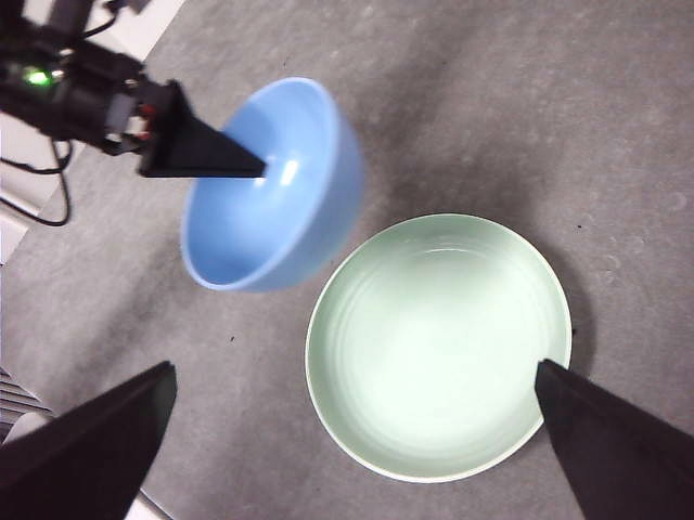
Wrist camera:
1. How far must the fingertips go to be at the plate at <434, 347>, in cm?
25.3 centimeters, roughly.
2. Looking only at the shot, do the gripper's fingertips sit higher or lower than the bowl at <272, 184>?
In the shot, the gripper's fingertips appear lower than the bowl at <272, 184>.
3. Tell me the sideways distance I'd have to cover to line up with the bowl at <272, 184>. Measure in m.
Should be 0.064 meters left.
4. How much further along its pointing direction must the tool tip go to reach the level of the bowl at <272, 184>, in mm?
Around 267 millimeters forward.
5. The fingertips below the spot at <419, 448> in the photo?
No.
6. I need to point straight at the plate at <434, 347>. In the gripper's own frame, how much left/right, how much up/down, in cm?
Shift 5.9 centimeters right and 12.3 centimeters down.
